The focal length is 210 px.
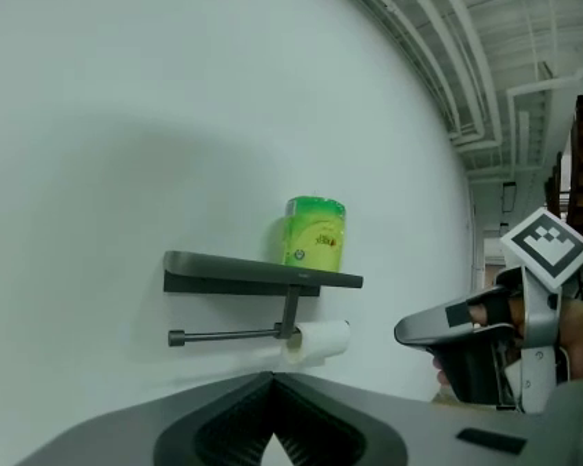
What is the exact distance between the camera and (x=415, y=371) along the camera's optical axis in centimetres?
75.5

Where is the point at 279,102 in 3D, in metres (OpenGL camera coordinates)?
(-0.019, 0.241, -0.366)

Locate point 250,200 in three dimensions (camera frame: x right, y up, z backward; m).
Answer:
(-0.061, 0.050, -0.312)

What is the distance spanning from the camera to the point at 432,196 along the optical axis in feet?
2.963

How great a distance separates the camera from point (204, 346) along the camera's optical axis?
0.790 ft

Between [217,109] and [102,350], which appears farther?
[217,109]

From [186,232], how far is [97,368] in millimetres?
208

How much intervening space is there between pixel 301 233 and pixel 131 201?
21.9 cm

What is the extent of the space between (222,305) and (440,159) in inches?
56.34

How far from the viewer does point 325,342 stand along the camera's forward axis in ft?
0.861

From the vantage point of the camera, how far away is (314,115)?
1.392 ft

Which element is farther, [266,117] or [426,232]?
[426,232]

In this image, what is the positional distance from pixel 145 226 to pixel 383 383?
78.5 cm

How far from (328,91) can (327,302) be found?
1.587 feet

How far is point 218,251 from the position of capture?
27.3cm

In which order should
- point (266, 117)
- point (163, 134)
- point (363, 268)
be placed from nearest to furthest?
1. point (163, 134)
2. point (266, 117)
3. point (363, 268)

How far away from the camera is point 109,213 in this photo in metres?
0.192

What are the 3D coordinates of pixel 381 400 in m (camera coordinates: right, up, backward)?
(0.038, -0.065, -0.064)

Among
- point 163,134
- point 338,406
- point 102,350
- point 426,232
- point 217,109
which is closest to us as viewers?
point 338,406

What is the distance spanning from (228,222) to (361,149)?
411 millimetres

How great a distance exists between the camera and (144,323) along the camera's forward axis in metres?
0.199

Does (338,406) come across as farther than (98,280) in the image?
No

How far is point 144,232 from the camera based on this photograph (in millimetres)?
215
